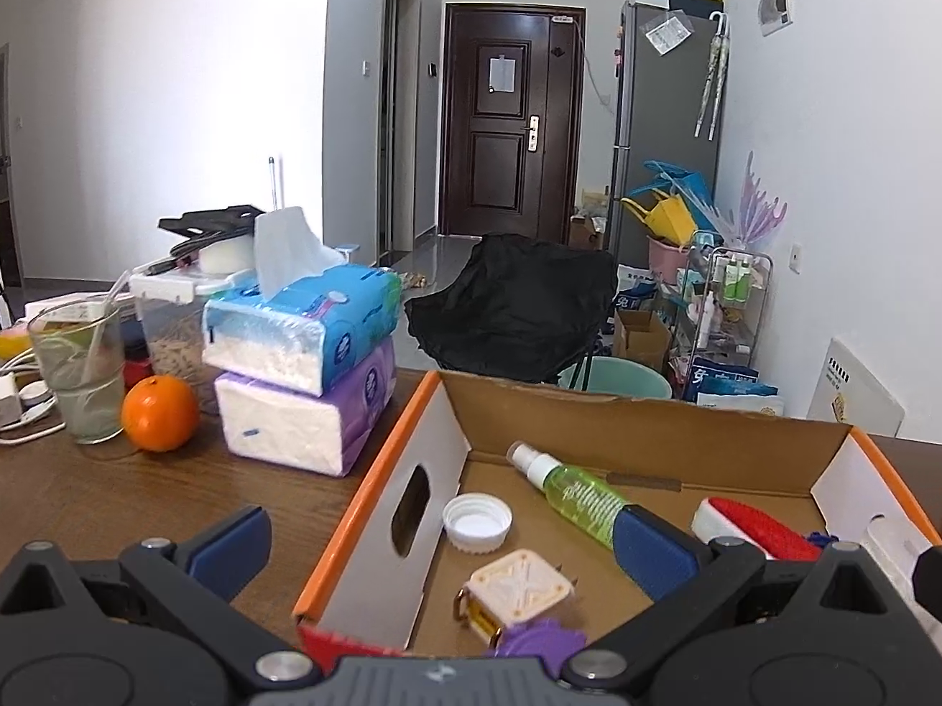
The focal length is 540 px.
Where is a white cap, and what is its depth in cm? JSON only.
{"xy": [476, 523], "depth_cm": 31.8}
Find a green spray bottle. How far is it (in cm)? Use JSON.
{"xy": [570, 492], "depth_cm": 32.6}
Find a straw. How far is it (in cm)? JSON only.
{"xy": [98, 332], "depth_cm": 36.3}
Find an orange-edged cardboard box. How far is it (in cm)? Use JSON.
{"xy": [367, 509], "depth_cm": 24.3}
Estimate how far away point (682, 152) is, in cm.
247.5
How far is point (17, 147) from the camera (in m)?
2.81
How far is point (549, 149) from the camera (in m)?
4.20
